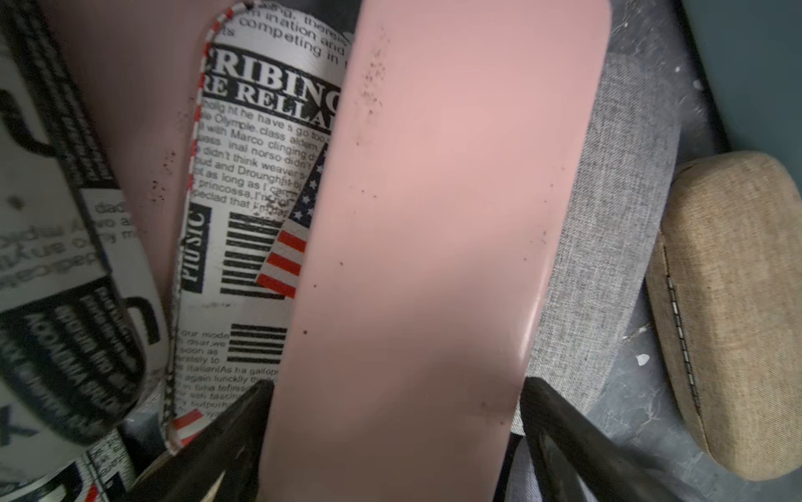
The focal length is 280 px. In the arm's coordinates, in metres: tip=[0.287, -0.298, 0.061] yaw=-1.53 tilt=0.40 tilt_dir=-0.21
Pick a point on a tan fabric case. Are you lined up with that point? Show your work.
Tan fabric case: at (725, 267)
Going straight down, the gripper lands at: (400, 398)
Error right in the image ~ 0.141 m
Error up in the image ~ 0.036 m
Image right, in the arm's axes = (cos(yaw), sin(yaw)) = (cos(-1.53), sin(-1.53)) = (0.041, -0.999)
Image up, in the arm's axes = (-sin(yaw), cos(yaw)) = (0.999, 0.041)
Move = error right * image right + error up * image up = 0.141 * (0.041, -0.999) + 0.036 * (0.999, 0.041) = (0.042, -0.139) m
Target = tip + move = (0.287, -0.298) + (0.042, -0.139) = (0.329, -0.437) m
Length of the move = sqrt(0.042**2 + (-0.139)**2) = 0.145 m
Lined up (within 0.02 m)? 0.145 >= 0.02, so no
